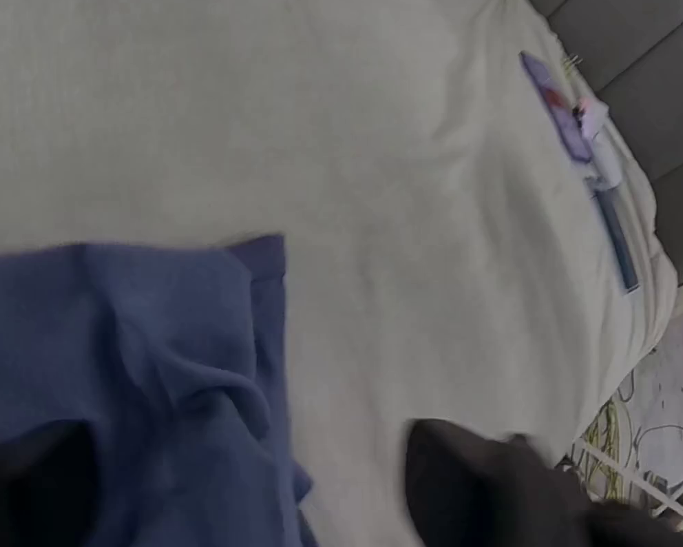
Is the spot at column 157, row 160 less than 39 centimeters from the camera? Write 1 for yes and 0 for no. -> 1
How much more depth does the spot at column 290, row 103 have than the spot at column 195, row 284 in cm? -> 6.9 centimeters.
Of the two, the spot at column 146, row 268 and the spot at column 313, row 311, which one is farther back? -> The spot at column 313, row 311.
